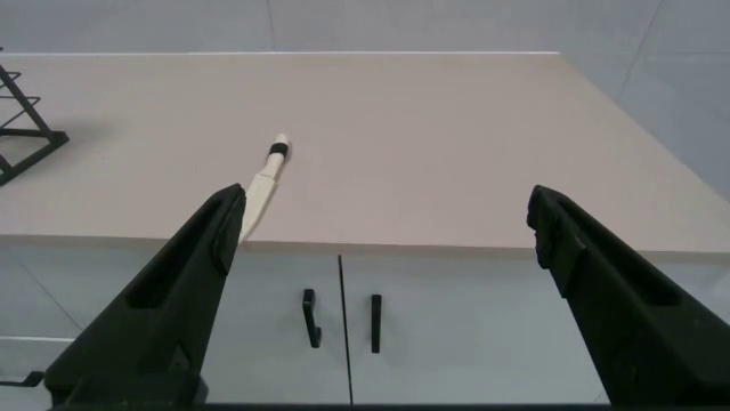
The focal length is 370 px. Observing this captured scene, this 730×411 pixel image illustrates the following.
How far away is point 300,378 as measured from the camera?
593 mm

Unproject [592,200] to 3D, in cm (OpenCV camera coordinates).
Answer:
(24.8, -0.5, 39.6)

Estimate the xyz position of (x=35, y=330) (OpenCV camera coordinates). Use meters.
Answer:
(-0.481, 0.186, 0.545)

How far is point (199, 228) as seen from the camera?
0.321 feet

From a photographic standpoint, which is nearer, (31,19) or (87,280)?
(87,280)

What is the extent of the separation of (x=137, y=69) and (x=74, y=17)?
0.263 m

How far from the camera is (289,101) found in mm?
582

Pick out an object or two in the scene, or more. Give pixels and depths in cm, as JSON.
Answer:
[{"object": "knife", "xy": [262, 190], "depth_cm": 40.9}]

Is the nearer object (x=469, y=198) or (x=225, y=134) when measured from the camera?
(x=469, y=198)

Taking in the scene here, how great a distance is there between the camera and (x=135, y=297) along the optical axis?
0.253 feet

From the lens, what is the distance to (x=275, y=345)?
0.523 meters

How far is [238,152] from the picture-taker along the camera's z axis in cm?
47.6

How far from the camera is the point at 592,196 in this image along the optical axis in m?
0.401

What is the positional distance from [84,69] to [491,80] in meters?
0.770

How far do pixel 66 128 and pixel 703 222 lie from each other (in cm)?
80.5

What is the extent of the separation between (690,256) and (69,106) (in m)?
0.846

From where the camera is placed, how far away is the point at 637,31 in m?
0.753

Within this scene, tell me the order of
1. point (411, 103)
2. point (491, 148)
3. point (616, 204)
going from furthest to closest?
point (411, 103) → point (491, 148) → point (616, 204)
